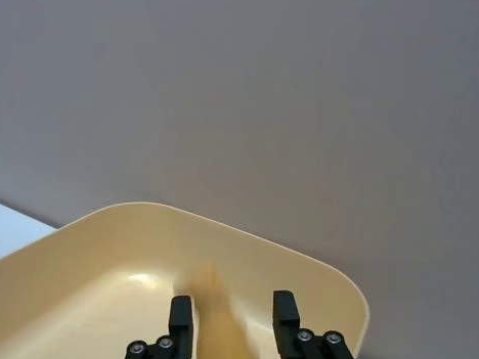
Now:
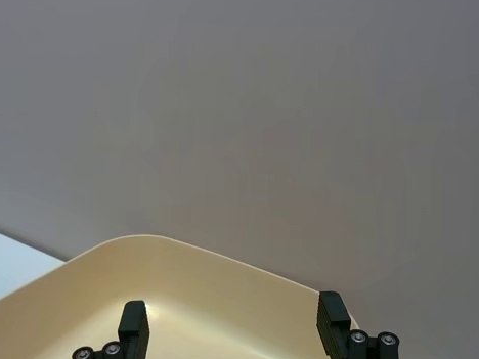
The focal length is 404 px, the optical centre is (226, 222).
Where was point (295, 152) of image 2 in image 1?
[301, 113]
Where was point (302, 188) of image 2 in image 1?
[308, 152]
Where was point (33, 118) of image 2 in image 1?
[28, 79]
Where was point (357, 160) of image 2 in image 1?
[367, 120]
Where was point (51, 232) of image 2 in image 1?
[48, 200]
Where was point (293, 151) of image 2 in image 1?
[299, 112]
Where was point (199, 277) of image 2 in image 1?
[198, 246]
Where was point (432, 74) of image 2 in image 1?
[451, 24]
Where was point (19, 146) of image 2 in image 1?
[15, 110]
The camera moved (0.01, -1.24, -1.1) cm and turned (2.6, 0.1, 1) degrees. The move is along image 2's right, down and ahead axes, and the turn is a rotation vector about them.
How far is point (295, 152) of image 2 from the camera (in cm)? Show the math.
In image 1: (301, 113)
Lens distortion: small
Without the rotation = (301, 113) rotated by (-2.6, -0.1, -1) degrees = (298, 131)
Shift in y = 131 - 152 = -21 px
Pixels from centre = 131 - 222 = -91 px
Depth = (focal length * move down - pixels from centre * move ahead) / shift = (404 * (-1.24) - (-91) * (-1.1)) / (-21) = (-500.96 - 100.1) / (-21) = -601.06 / (-21) = 28.6 cm
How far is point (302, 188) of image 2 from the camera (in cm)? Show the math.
In image 1: (308, 152)
Lens distortion: small
Without the rotation = (308, 152) rotated by (-2.6, -0.1, -1) degrees = (306, 169)
Shift in y = 169 - 188 = -19 px
Pixels from centre = 169 - 222 = -53 px
Depth = (focal length * move down - pixels from centre * move ahead) / shift = (404 * (-1.24) - (-53) * (-1.1)) / (-19) = (-500.96 - 58.3) / (-19) = -559.26 / (-19) = 29.4 cm
